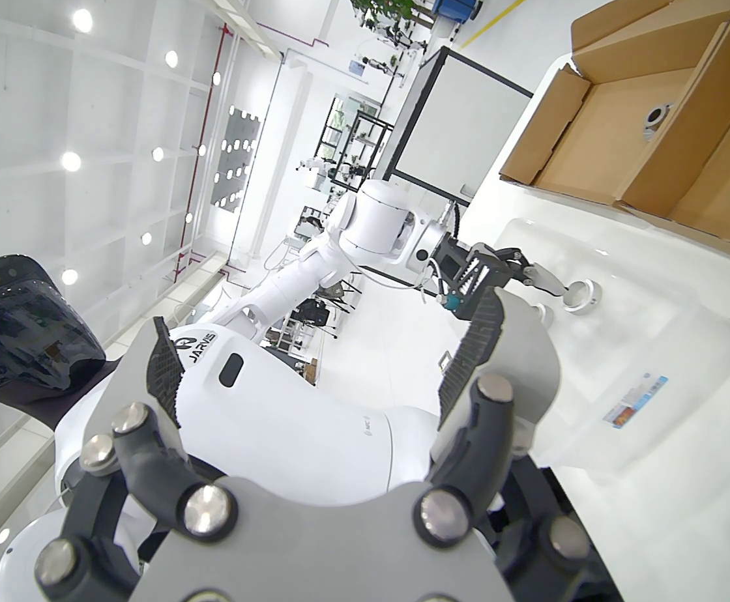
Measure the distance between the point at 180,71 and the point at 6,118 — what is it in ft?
8.98

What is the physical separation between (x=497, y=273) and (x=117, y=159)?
208.29 inches

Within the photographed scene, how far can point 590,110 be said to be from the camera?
0.56m

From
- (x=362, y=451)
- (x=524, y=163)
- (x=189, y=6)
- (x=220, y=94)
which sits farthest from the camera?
(x=220, y=94)

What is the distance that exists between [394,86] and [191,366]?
6615mm

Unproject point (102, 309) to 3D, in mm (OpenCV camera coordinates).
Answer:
(-4266, 153, 4562)

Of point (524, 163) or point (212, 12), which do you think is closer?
point (524, 163)

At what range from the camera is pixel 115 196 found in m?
4.05

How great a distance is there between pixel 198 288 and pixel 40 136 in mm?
3612

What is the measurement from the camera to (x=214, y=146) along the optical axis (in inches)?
226.67

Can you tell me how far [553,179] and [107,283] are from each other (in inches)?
234.72

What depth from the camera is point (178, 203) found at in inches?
219.54

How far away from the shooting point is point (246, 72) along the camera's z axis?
18.217ft

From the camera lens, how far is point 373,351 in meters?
3.68

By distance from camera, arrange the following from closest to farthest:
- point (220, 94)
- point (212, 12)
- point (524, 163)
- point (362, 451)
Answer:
point (362, 451) → point (524, 163) → point (212, 12) → point (220, 94)

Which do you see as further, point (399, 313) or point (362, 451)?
point (399, 313)

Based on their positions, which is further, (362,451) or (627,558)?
(362,451)

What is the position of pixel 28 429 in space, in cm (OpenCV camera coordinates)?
(-443.0, 170.3, 346.6)

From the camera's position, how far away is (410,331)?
2.96 m

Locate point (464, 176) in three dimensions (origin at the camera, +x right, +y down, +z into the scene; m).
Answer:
(0.319, -0.411, 1.066)

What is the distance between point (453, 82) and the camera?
940 mm

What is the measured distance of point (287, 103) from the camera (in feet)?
18.73

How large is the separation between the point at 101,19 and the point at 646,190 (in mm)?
5036
